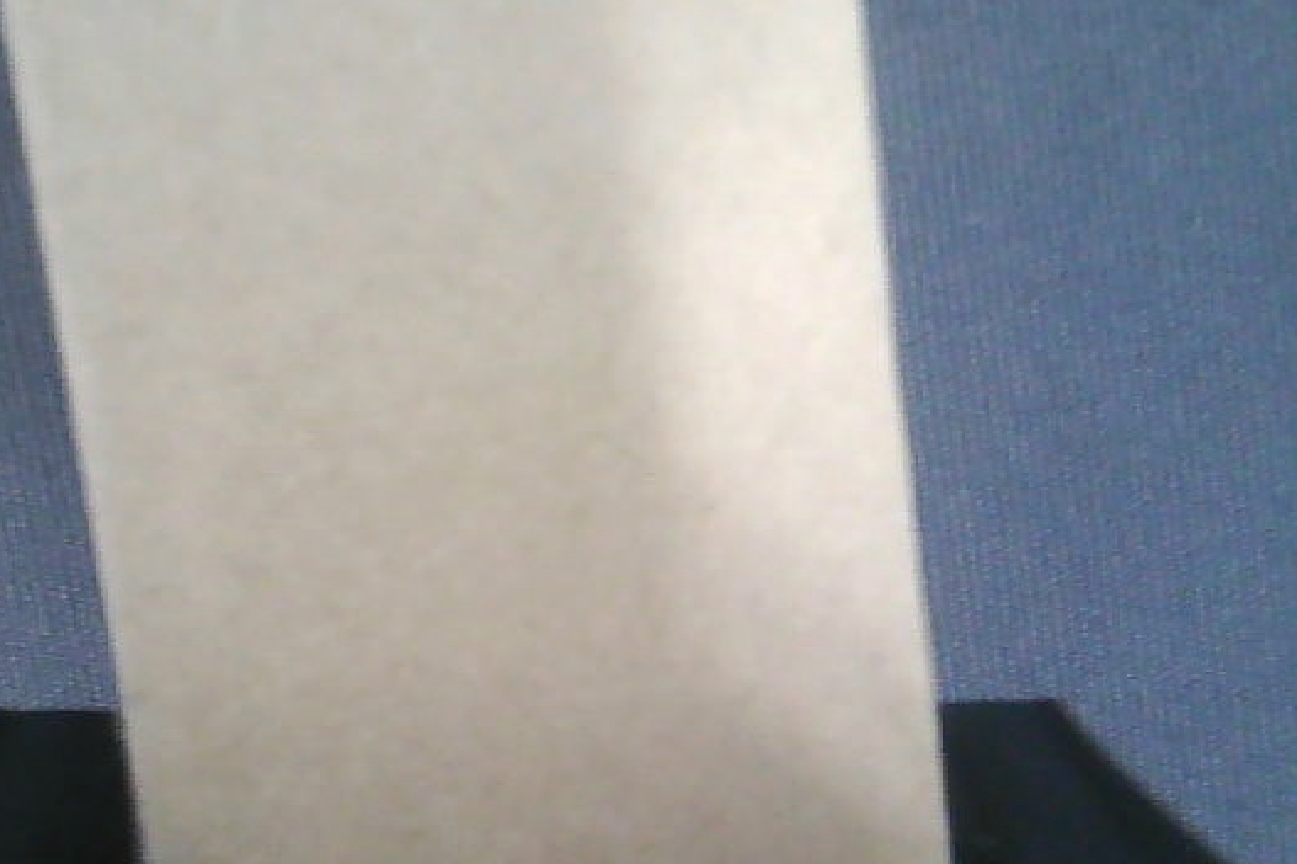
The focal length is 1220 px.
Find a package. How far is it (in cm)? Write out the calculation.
Position in the image: (488, 439)
Edge pixels: (95, 530), (905, 444)
Apparent size = √((905 - 95)² + (530 - 444)²) = 815 px
True size ≈ 5.0 cm
Depth = focal length · true size / apparent size = 1220 · 5.0 / 815 = 7.5 cm
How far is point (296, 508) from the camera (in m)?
0.074
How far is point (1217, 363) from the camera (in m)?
0.229
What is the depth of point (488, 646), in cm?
7.4
